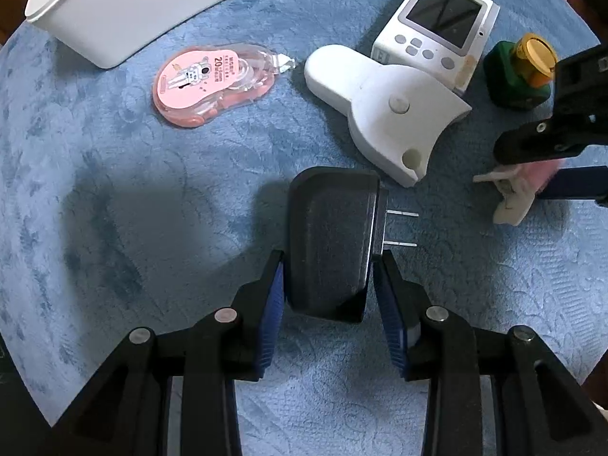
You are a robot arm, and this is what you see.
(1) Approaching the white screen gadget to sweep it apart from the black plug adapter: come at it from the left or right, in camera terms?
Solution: Left
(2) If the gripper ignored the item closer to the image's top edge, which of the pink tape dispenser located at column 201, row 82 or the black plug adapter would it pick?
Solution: The black plug adapter
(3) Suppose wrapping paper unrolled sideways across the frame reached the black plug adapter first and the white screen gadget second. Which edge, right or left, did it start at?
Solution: Left
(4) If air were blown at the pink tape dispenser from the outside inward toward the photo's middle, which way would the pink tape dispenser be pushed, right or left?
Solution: Right
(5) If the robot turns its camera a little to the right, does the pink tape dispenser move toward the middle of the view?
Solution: No
